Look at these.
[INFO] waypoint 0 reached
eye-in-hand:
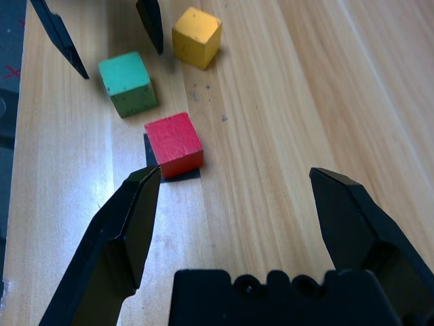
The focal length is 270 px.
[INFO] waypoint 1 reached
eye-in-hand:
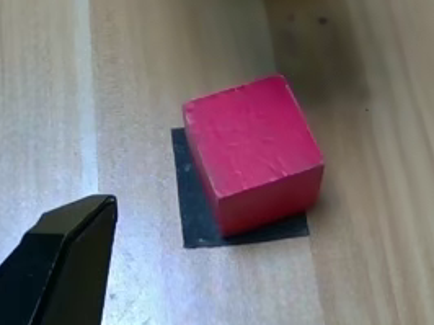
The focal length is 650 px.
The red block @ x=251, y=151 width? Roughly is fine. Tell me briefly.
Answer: The red block @ x=251, y=151: about 4 centimetres.
